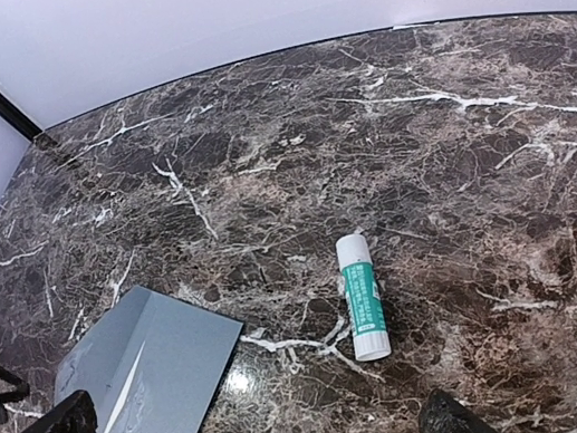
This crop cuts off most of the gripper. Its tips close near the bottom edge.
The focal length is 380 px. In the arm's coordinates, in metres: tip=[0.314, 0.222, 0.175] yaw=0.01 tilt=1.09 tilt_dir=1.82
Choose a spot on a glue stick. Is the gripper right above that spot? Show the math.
Glue stick: pixel (372, 345)
Spot straight below the gripper: (361, 431)
Offset right in the image ~ 0.016 m
Offset up in the image ~ 0.054 m
Image right, in the arm's axes = (cos(yaw), sin(yaw)) = (cos(0.01), sin(0.01)) = (1.000, 0.010)
Image up, in the arm's axes = (-sin(yaw), cos(yaw)) = (-0.010, 1.000)
Move = offset right * image right + offset up * image up = 0.016 * (1.000, 0.010) + 0.054 * (-0.010, 1.000) = (0.015, 0.054) m
Goal = tip + move = (0.314, 0.222) + (0.015, 0.054) = (0.329, 0.276) m
Distance to move = sqrt(0.015**2 + 0.054**2) = 0.056 m
Lined up (within 0.02 m)? 0.056 >= 0.02, so no
